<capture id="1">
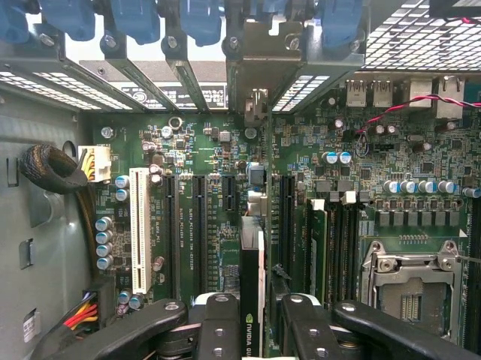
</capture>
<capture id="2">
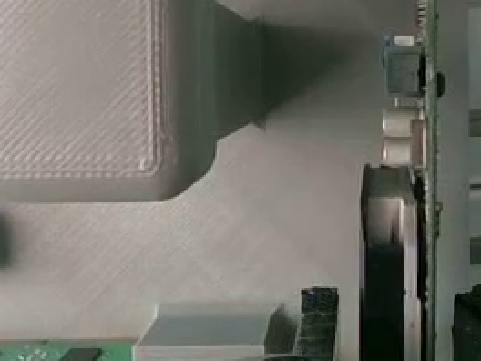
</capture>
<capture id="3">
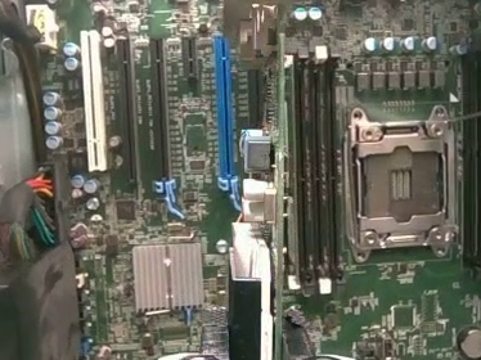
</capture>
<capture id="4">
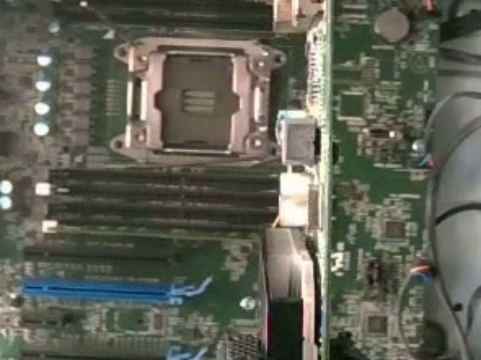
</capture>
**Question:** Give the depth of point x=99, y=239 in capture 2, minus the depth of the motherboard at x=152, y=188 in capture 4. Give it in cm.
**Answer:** -16.2

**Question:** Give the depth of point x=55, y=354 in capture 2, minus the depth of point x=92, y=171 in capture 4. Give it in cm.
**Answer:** -16.7

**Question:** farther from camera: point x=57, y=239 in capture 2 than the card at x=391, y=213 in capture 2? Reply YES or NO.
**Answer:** YES

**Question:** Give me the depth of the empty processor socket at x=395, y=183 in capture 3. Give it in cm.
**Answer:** 34.0

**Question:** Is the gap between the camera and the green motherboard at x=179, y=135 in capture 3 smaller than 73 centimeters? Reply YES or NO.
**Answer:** YES

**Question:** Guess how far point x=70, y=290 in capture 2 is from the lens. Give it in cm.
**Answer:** 23.1

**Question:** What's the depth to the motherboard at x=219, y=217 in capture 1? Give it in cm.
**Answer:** 21.3

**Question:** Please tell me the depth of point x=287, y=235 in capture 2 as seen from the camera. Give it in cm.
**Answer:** 22.0

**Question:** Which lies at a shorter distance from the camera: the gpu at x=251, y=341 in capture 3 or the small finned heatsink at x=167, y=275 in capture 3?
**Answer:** gpu

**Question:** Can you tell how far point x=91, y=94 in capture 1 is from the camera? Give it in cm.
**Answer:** 15.3

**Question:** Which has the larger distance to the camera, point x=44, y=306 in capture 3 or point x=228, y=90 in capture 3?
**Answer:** point x=228, y=90 in capture 3

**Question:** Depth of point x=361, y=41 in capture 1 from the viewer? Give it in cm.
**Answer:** 9.9

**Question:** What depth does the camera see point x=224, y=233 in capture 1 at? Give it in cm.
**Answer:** 21.3

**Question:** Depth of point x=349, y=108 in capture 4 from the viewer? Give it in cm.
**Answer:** 38.6

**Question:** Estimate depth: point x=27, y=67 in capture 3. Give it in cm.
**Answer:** 30.3

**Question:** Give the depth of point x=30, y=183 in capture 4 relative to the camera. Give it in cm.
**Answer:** 39.3

